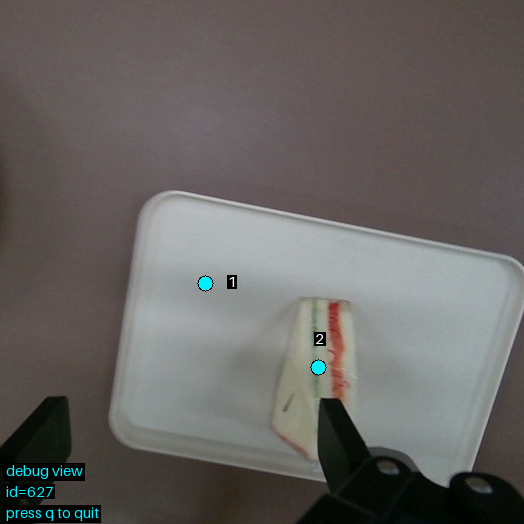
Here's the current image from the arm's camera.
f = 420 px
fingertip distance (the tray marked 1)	25 centimeters.
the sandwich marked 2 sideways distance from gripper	9 centimeters right.
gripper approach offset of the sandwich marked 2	20 centimeters.
